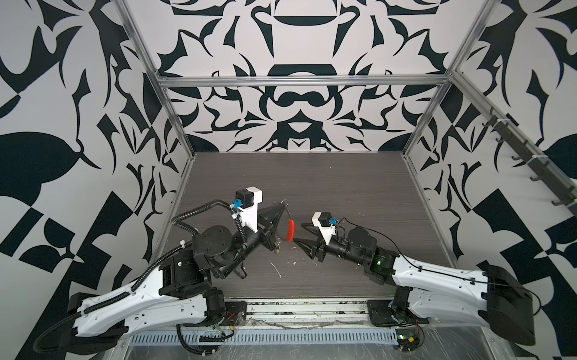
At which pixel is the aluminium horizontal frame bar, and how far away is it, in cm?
(324, 80), 93.2 cm
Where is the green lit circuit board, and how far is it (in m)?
(408, 339), 0.710 m
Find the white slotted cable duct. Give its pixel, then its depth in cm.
(318, 334), 71.9 cm
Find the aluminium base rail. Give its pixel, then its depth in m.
(262, 311), 0.763 m
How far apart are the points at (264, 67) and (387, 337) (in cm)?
105.1
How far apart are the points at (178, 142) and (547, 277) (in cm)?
143.5
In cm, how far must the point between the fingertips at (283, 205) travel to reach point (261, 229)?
10.7
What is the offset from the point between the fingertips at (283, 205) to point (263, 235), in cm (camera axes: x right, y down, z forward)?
-4.0, 5.3, -8.5
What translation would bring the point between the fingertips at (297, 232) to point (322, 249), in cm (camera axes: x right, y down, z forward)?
6.4, 2.5, -8.9
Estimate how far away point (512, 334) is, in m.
0.429
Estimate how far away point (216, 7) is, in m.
0.763
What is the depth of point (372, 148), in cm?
127.3
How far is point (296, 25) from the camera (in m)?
0.816
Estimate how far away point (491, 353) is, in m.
0.690
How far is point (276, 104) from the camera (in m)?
1.065
